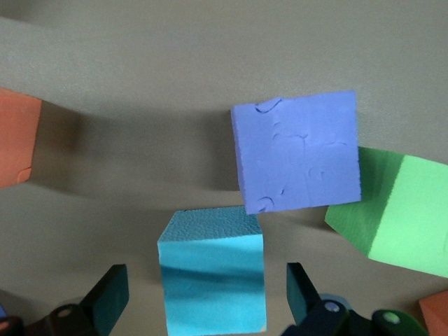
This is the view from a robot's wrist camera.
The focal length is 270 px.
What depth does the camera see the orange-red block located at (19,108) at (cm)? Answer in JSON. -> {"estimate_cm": 17.5}
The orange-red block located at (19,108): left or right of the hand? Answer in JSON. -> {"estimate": "left"}
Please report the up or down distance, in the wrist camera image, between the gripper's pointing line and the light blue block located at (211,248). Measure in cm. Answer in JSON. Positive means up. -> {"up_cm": 1.8}
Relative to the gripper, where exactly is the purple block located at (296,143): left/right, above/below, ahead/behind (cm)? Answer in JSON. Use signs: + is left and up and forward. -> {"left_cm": -4.7, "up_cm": 7.5, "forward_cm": -1.6}
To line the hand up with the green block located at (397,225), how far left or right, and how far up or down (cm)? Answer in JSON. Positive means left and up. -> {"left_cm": -10.3, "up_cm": 3.1}
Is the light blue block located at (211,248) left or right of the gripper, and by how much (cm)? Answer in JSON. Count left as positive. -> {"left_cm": -0.3}
